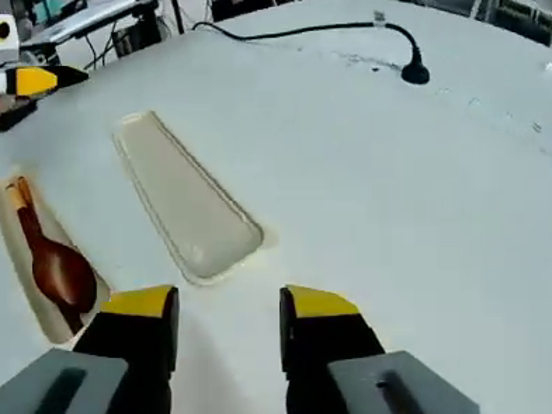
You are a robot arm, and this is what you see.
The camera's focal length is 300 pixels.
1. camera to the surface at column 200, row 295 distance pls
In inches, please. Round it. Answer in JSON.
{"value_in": 6}
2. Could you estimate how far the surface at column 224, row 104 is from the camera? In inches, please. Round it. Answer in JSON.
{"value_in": 12}
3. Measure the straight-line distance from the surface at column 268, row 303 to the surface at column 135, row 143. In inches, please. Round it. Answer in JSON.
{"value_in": 9}
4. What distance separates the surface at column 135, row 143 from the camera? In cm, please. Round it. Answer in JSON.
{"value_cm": 27}
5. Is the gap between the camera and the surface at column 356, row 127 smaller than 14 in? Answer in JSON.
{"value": true}
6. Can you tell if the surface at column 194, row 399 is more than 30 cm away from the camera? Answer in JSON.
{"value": false}
